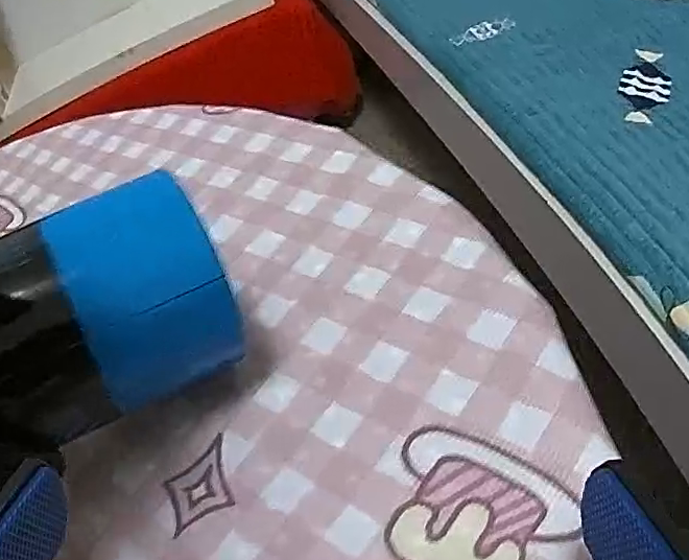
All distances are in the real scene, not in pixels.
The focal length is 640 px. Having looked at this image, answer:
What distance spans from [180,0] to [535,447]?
4.688 ft

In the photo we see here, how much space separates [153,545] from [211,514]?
0.021 metres

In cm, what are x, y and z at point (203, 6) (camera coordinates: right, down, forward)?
(-29.7, -58.3, 126.7)

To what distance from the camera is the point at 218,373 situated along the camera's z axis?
21.1 cm

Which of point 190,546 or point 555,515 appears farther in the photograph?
point 190,546

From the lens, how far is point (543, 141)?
2.179 ft

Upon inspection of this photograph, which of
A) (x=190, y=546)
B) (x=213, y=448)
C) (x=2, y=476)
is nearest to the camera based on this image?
(x=2, y=476)

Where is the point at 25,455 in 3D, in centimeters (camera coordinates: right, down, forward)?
(-8.5, 4.7, 15.4)

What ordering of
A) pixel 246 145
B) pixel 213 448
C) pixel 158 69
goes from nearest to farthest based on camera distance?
1. pixel 213 448
2. pixel 246 145
3. pixel 158 69

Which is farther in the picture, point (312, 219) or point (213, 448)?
point (312, 219)

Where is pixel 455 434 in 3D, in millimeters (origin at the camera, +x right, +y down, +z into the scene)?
(31, 42, 174)

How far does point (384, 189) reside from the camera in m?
0.248

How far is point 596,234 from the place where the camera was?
1.908 feet

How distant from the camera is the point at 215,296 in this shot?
171 millimetres

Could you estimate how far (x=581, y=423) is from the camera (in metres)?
0.165

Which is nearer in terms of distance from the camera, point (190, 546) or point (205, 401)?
point (190, 546)

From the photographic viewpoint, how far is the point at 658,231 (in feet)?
1.785

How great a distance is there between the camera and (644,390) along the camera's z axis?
1.813ft

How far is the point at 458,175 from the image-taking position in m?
1.257

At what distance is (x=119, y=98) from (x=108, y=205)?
1190 mm

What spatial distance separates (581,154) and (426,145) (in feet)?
2.386

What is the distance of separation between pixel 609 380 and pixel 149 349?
26.95 inches

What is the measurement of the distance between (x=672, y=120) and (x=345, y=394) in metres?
0.608
